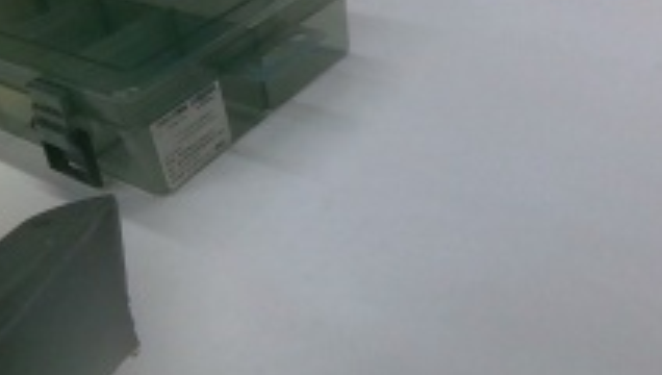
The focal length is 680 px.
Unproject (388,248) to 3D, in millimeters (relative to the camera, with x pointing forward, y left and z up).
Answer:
(221, -19, -20)

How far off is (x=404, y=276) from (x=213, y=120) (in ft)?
0.341

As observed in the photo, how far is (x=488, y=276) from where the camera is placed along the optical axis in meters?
0.205

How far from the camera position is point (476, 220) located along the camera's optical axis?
8.90 inches

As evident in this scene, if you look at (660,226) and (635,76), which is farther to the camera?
(635,76)

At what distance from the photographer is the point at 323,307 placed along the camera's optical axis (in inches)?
8.05

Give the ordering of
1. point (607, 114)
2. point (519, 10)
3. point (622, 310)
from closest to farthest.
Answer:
point (622, 310)
point (607, 114)
point (519, 10)

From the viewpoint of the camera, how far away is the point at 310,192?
0.250m

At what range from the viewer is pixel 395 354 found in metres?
0.187

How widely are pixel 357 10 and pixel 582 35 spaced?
0.119 meters

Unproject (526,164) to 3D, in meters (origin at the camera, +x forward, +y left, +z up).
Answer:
(0.245, -0.072, 0.009)

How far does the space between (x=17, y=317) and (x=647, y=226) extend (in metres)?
0.197

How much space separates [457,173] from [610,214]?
0.055 m

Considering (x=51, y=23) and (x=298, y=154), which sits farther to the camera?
(x=51, y=23)

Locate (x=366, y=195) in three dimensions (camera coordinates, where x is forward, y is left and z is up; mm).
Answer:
(243, -13, -3)

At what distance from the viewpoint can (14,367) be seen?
6.6 cm

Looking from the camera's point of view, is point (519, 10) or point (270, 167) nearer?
point (270, 167)

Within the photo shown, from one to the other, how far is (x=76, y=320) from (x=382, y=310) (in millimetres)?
131

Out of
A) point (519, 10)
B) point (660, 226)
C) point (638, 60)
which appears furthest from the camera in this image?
point (519, 10)

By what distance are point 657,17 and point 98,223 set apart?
311 mm

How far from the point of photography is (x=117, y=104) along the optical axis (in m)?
0.234

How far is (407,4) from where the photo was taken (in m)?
0.365

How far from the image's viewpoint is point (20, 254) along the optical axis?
0.254 ft
